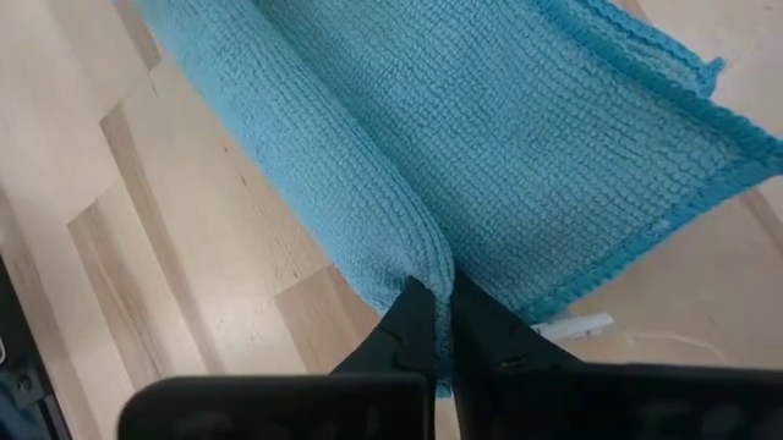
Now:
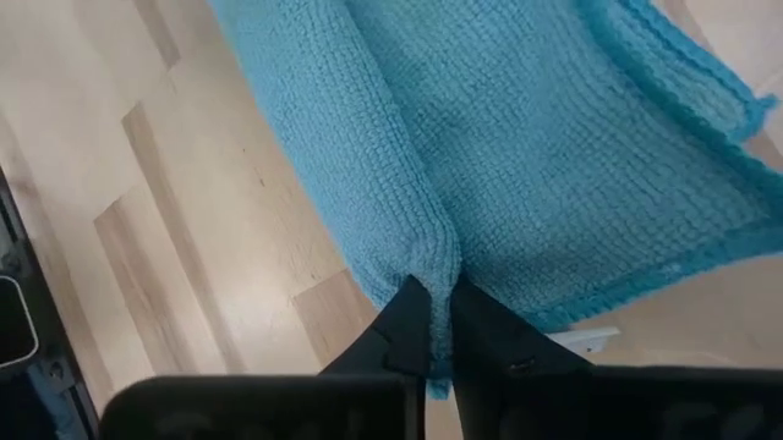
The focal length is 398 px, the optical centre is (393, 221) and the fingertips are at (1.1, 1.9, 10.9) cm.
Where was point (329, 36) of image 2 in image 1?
[277, 68]
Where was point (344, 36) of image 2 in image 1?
[290, 66]
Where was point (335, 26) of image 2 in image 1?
[280, 59]
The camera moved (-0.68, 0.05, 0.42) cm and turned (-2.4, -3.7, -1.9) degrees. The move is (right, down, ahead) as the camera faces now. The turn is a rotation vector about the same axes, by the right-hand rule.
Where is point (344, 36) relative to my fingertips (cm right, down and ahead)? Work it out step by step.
Same point in image 1: (290, 66)
Lens distortion: small
With the camera's turn undone = (290, 66) rotated by (2.4, 3.7, 1.9) degrees = (321, 46)
Disparity in x = 321 − 344 = -23 px
Pixels from centre = 321 − 393 = -72 px
Depth = (focal length × move right − pixels from centre × move ahead) ÷ disparity = (398 × (-0.68) − (-72) × 0.42) ÷ (-23) = (-270.64 − (-30.24)) ÷ (-23) = -240.4 ÷ (-23) = 10.5 cm
Right of the camera = (x − centre x) × depth ÷ focal length = (344 − 393) × 10.5 ÷ 398 = -1.3 cm
Down from the camera = (y − centre y) × depth ÷ focal length = (36 − 221) × 10.5 ÷ 398 = -4.9 cm
From the fingertips = (right, down, depth) − fingertips = (-1.3, -4.9, 10.5) − (1.1, 1.9, 10.9) = (-2.4, -6.8, -0.4) cm
Between the fingers? no
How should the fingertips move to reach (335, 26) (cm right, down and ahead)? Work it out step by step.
Same point in image 1: (280, 59)
Lens distortion: small
With the camera's turn undone = (280, 59) rotated by (2.4, 3.7, 1.9) degrees = (311, 39)
Disparity in x = 311 − 335 = -24 px
Pixels from centre = 311 − 393 = -82 px
Depth = (focal length × move right − pixels from centre × move ahead) ÷ disparity = (398 × (-0.68) − (-82) × 0.42) ÷ (-24) = (-270.64 − (-34.44)) ÷ (-24) = -236.2 ÷ (-24) = 9.8 cm
Right of the camera = (x − centre x) × depth ÷ focal length = (335 − 393) × 9.8 ÷ 398 = -1.4 cm
Down from the camera = (y − centre y) × depth ÷ focal length = (26 − 221) × 9.8 ÷ 398 = -4.8 cm
From the fingertips = (right, down, depth) − fingertips = (-1.4, -4.8, 9.8) − (1.1, 1.9, 10.9) = (-2.5, -6.7, -1.1) cm
Between the fingers? no
